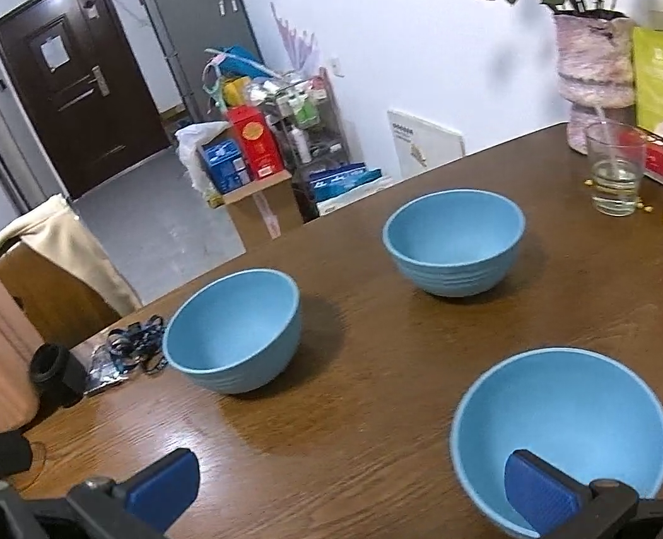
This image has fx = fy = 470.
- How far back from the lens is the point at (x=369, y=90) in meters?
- 1.66 m
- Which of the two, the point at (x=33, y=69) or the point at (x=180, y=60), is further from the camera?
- the point at (x=33, y=69)
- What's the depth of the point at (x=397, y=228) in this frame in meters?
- 0.52 m
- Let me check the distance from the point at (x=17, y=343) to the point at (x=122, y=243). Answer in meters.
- 2.64 m
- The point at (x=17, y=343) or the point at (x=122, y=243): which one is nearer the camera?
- the point at (x=17, y=343)
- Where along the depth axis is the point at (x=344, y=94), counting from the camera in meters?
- 1.92 m
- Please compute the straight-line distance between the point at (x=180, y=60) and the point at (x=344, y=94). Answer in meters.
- 1.39 m
